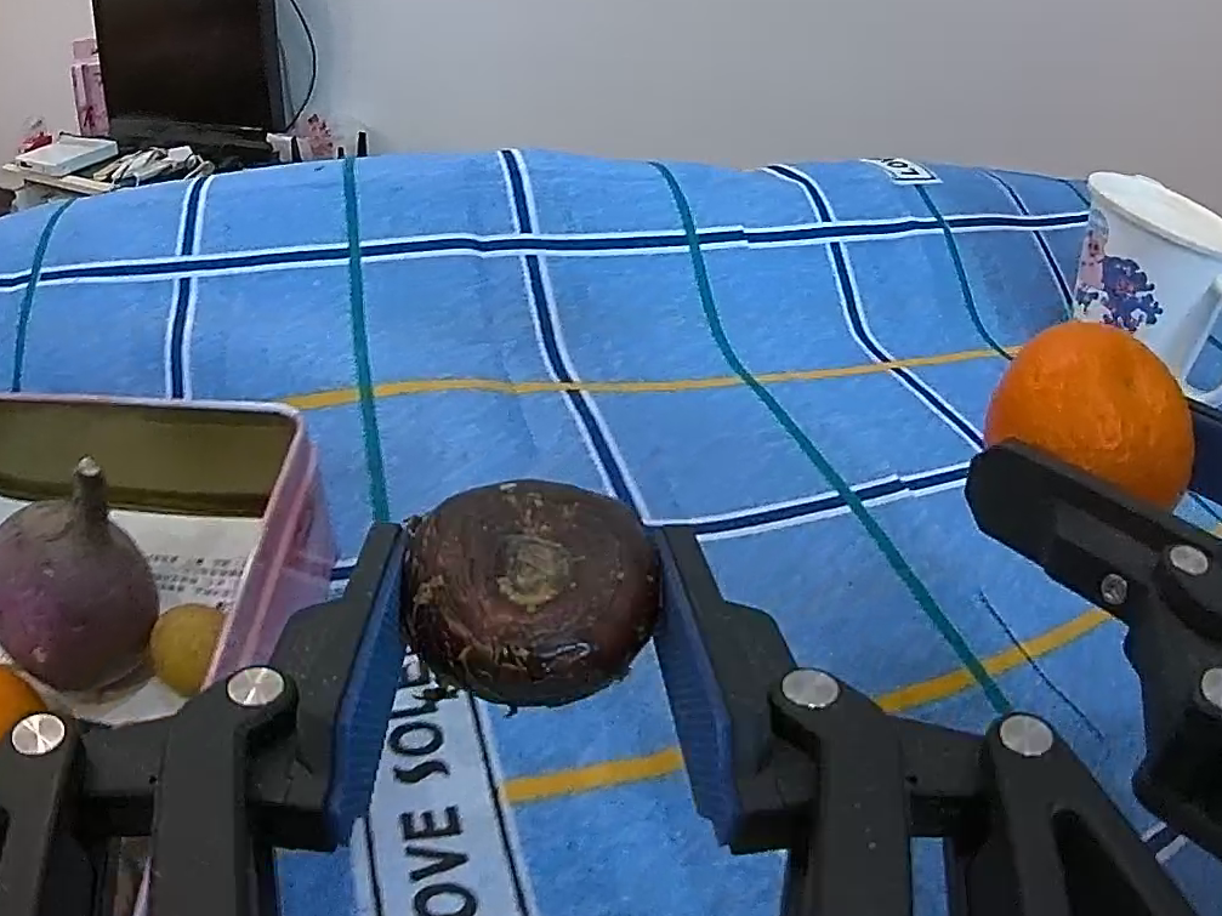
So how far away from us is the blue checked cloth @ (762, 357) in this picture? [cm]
The depth is 31.8 centimetres.
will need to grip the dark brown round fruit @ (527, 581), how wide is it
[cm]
Around 3.7 centimetres across.
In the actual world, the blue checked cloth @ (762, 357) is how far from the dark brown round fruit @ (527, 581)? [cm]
Roughly 24.3 centimetres.
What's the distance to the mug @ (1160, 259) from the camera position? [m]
About 0.246 metres from the camera.
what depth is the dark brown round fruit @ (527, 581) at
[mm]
101 millimetres or so.
